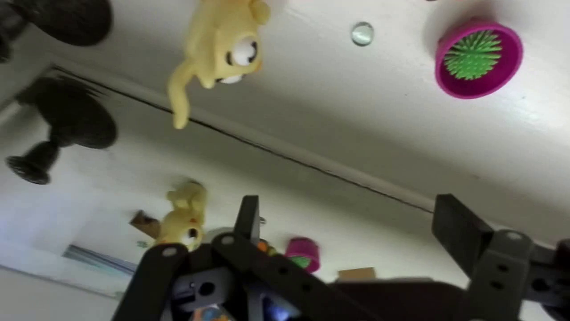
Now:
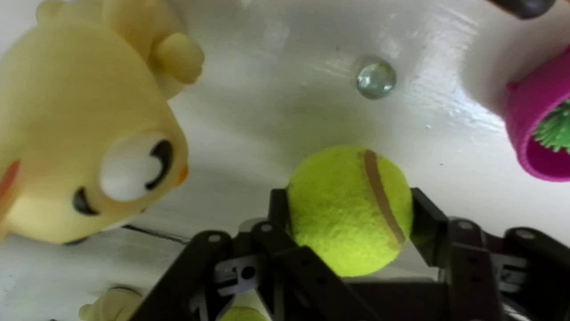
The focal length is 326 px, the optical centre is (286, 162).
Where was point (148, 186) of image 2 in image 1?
[249, 59]
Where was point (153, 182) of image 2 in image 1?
[251, 58]
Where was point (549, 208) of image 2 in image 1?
[482, 135]
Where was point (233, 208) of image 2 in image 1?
[274, 120]
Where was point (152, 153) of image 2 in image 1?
[251, 45]
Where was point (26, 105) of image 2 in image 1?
[214, 19]
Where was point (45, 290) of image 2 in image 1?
[141, 181]
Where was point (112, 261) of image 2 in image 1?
[191, 159]
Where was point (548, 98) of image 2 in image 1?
[446, 44]
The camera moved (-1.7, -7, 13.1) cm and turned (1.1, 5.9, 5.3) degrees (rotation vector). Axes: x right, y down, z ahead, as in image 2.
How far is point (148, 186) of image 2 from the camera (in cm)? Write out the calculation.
In image 1: (249, 59)
Lens distortion: small
Corrected for the turn = (249, 59) rotated by (-1.1, -5.9, -5.3) degrees = (206, 69)
Disparity in y = 69 - 186 = -117 px
Pixels from centre = 69 - 162 = -93 px
Depth = (focal length * move down - pixels from centre * move ahead) / disparity = (326 * (-7) - (-93) * 13.1) / (-117) = (-2282 - (-1218.3)) / (-117) = -1063.7 / (-117) = 9.1 cm
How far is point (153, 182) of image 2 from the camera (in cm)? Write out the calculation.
In image 1: (251, 58)
Lens distortion: small
Corrected for the turn = (251, 58) rotated by (-1.1, -5.9, -5.3) degrees = (208, 68)
Disparity in y = 68 - 182 = -114 px
Pixels from centre = 68 - 162 = -94 px
Depth = (focal length * move down - pixels from centre * move ahead) / disparity = (326 * (-7) - (-94) * 13.1) / (-114) = (-2282 - (-1231.4)) / (-114) = -1050.6 / (-114) = 9.2 cm
